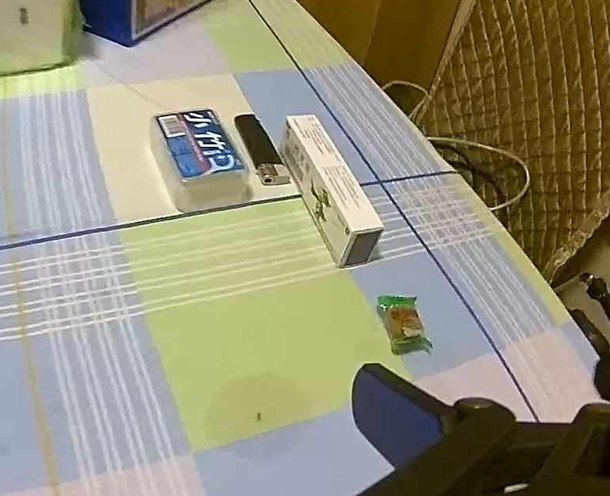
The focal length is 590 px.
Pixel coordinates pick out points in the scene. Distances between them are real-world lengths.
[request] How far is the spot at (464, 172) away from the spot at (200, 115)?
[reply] Around 27.6 in.
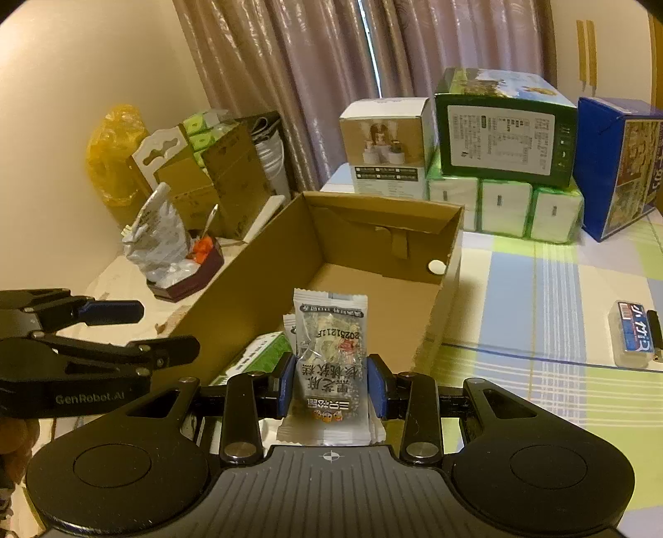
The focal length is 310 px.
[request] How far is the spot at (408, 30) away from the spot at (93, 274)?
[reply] Around 74.4 in.
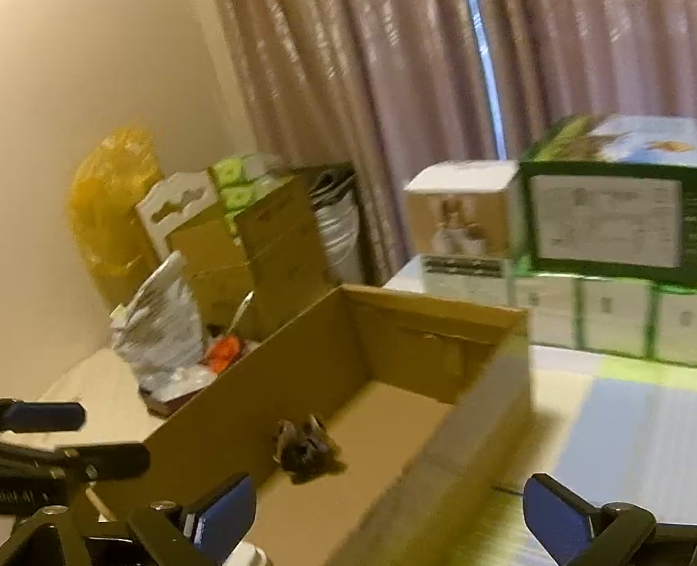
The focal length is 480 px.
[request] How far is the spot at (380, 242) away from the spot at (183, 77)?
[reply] Around 41.9 in.
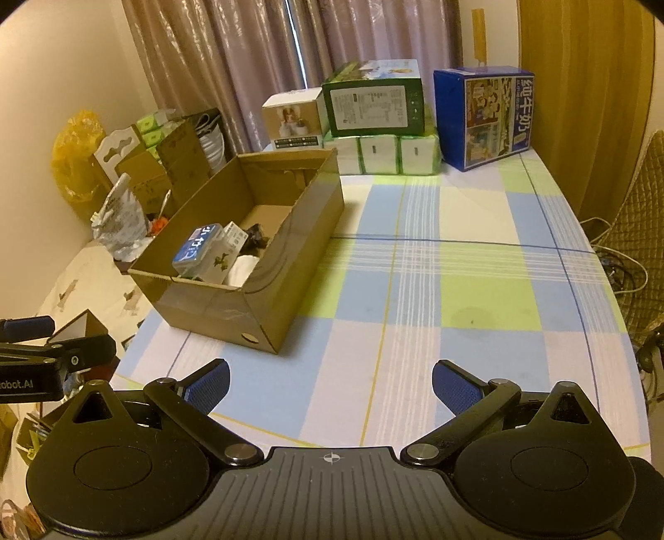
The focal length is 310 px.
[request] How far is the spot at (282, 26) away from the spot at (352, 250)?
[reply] Around 56.4 in.
